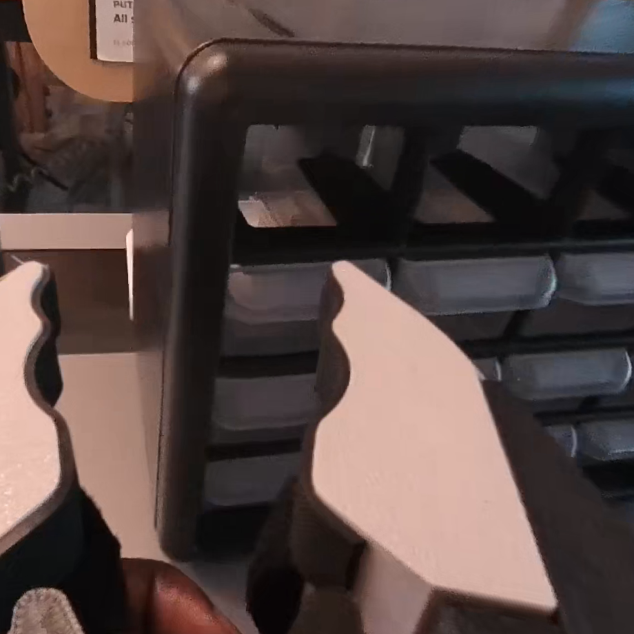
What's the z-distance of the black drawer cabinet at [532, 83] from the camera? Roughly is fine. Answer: Approximately 6 inches.
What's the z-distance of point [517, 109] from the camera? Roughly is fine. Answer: Approximately 6 inches.
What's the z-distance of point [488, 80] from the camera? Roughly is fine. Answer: Approximately 6 inches.
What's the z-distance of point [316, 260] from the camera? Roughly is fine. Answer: Approximately 7 inches.
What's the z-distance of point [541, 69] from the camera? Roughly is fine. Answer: Approximately 6 inches.
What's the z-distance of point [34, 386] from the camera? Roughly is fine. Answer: Approximately 3 inches.
